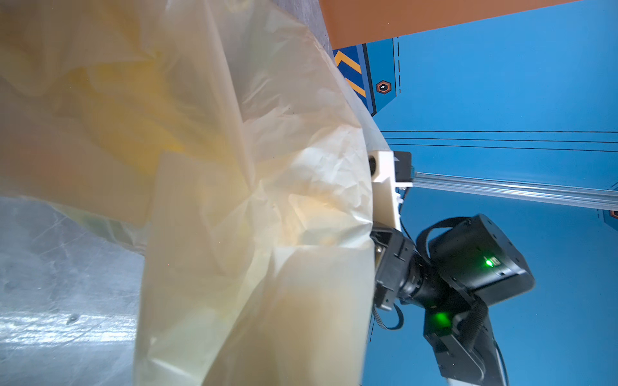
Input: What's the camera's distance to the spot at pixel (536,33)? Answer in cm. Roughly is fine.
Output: 43 cm
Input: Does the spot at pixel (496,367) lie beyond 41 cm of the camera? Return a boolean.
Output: false
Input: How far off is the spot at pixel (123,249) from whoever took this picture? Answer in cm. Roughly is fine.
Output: 22 cm
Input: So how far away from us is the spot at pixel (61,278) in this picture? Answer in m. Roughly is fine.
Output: 0.19 m
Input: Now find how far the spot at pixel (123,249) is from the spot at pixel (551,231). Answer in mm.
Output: 1125 mm
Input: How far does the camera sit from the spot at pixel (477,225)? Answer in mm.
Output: 209 mm
